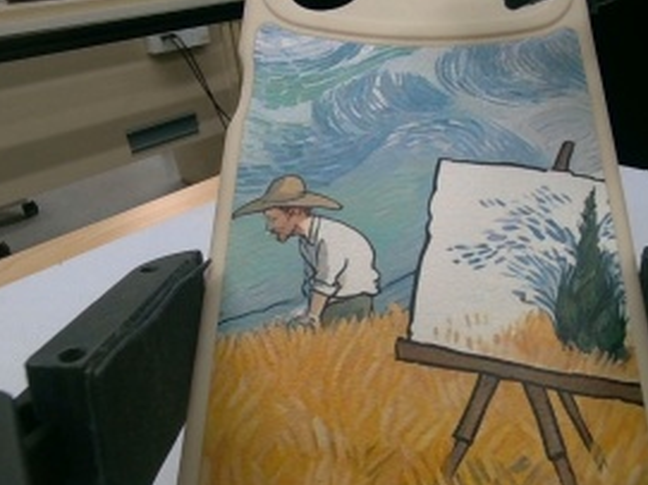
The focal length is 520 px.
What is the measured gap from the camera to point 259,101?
99mm

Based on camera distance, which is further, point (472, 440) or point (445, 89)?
point (445, 89)

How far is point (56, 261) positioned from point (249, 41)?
0.404m

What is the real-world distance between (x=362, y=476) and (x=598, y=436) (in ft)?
0.113

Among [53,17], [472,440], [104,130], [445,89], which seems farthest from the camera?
[104,130]

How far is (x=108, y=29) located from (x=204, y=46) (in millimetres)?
463

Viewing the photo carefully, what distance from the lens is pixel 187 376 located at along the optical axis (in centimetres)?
8.2

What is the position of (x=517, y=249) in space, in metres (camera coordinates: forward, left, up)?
(0.082, -0.032, -0.001)

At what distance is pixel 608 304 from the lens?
0.078 m

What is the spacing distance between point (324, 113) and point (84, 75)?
1.426 meters

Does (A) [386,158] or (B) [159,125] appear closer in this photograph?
(A) [386,158]

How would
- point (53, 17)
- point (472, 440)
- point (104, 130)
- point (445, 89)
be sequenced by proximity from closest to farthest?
1. point (472, 440)
2. point (445, 89)
3. point (53, 17)
4. point (104, 130)

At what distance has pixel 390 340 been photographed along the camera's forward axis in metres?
0.079

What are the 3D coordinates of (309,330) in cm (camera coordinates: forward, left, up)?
(8.1, 0.2, -1.4)

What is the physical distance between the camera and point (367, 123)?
94 mm

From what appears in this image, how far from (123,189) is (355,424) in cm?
223.9

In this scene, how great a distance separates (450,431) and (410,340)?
0.014 metres

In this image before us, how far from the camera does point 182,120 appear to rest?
1.550 meters

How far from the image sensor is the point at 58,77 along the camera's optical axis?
130.0cm

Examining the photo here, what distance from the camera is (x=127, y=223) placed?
50.6 centimetres

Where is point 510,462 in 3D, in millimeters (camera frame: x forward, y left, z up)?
(71, -27, -31)

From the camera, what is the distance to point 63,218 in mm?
1979

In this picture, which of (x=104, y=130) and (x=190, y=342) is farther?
(x=104, y=130)
